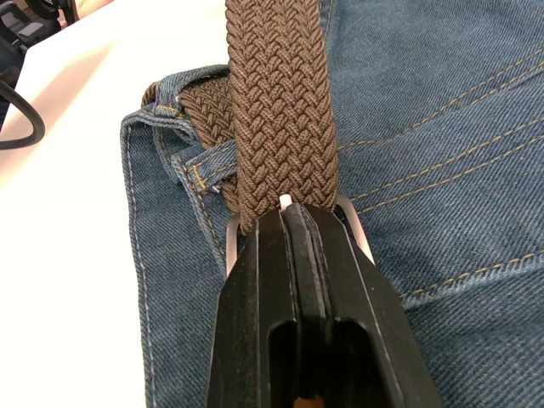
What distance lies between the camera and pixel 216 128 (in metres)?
0.12

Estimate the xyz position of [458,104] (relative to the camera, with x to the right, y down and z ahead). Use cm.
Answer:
(6.9, -3.6, 12.3)

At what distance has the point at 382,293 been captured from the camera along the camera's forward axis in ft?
0.20

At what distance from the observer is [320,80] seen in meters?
0.10

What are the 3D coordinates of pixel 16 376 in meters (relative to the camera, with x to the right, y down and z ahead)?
(-0.106, 0.073, 0.143)

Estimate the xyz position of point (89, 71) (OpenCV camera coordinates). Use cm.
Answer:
(-17.5, -12.8, 32.9)

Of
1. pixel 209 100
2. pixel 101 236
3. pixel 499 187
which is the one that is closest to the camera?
pixel 499 187

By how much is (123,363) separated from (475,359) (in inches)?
4.35

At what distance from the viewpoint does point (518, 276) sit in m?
0.08

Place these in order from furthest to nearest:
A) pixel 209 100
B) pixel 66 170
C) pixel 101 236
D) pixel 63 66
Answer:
pixel 63 66, pixel 66 170, pixel 101 236, pixel 209 100

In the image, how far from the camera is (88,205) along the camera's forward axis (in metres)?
0.20

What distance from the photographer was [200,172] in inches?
4.42

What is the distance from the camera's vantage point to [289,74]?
0.10m

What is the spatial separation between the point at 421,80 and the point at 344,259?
0.10 meters

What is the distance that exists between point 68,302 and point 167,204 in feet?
0.22

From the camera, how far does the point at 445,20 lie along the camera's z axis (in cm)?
15.4

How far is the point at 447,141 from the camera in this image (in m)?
0.11

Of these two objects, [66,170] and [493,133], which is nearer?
[493,133]

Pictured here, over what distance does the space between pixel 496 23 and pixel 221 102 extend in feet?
0.40

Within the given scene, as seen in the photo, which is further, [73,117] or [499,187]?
[73,117]

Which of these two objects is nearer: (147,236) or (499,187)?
(499,187)

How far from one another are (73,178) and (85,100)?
105mm

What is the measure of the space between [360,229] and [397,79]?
85 mm
